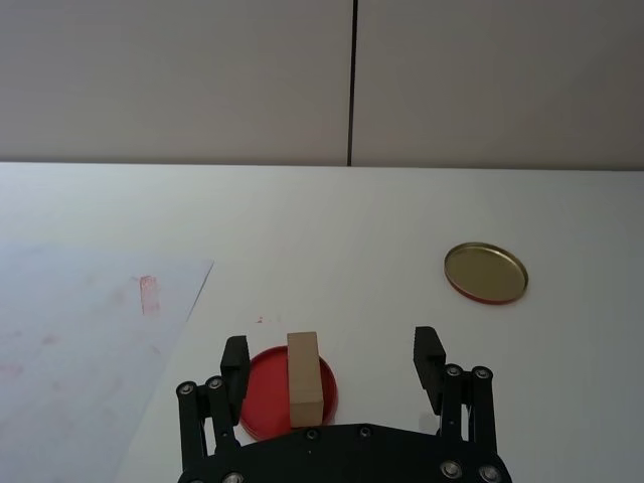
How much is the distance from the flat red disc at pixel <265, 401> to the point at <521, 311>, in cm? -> 20.3 cm
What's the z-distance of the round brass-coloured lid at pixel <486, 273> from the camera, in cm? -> 32.9 cm
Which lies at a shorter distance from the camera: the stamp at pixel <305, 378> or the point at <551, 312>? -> the stamp at pixel <305, 378>
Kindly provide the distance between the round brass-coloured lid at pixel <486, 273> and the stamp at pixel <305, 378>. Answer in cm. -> 19.1 cm
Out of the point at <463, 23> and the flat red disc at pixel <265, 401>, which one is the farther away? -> the point at <463, 23>
